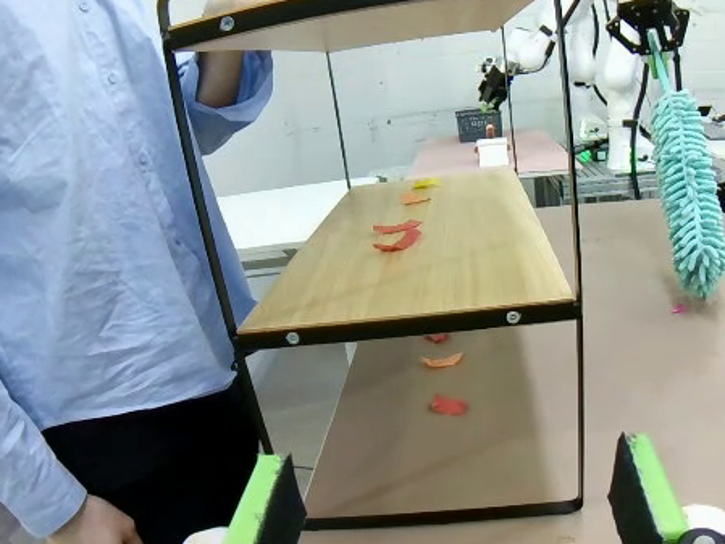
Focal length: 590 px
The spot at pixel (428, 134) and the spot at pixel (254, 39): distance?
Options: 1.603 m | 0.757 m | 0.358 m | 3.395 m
3.395 m

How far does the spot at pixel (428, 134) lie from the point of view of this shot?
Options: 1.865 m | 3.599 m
3.599 m

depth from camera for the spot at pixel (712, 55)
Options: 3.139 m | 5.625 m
3.139 m

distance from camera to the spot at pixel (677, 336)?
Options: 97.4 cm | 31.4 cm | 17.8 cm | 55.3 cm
55.3 cm

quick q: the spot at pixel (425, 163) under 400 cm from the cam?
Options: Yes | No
Yes

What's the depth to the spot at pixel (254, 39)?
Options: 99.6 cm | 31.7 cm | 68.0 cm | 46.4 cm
31.7 cm

